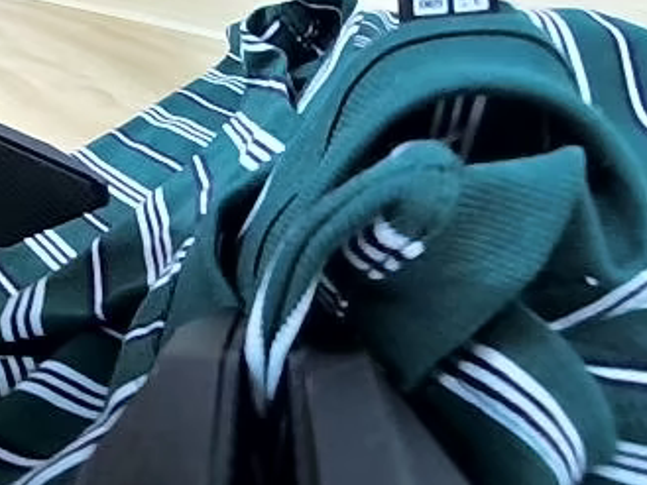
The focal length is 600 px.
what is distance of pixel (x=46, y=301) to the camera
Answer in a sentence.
Pixel (x=46, y=301) sits about 147 mm away.
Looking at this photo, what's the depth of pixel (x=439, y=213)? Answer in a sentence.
Pixel (x=439, y=213) sits about 75 mm away.
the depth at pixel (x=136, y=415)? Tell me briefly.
Somewhere near 68 mm.
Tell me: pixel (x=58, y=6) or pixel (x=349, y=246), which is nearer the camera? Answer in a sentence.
The nearer one is pixel (x=349, y=246).
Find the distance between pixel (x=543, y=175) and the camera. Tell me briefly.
Close to 82 mm.
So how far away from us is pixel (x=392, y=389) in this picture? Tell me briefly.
Looks like 74 mm.
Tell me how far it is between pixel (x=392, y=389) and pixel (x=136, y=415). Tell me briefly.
roughly 31 mm
